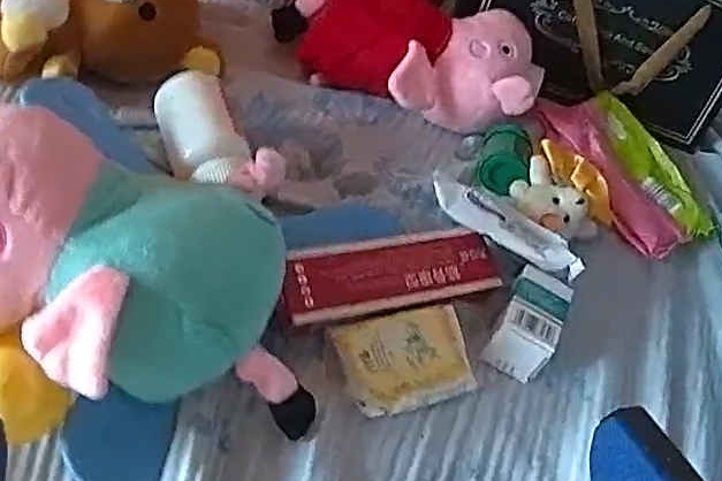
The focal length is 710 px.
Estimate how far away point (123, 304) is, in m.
0.276
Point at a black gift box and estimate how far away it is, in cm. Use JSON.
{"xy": [618, 15], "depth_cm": 57.4}
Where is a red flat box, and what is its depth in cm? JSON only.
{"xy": [388, 280], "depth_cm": 40.6}
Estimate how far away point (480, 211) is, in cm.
43.9
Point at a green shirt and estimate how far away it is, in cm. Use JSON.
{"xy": [77, 257], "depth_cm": 28.2}
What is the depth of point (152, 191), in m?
0.310
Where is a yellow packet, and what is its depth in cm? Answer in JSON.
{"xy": [405, 363], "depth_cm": 38.3}
